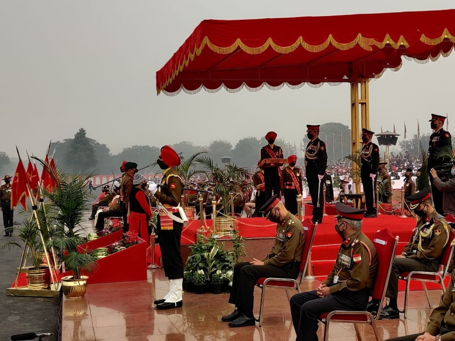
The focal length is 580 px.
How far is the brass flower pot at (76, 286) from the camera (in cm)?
712.1
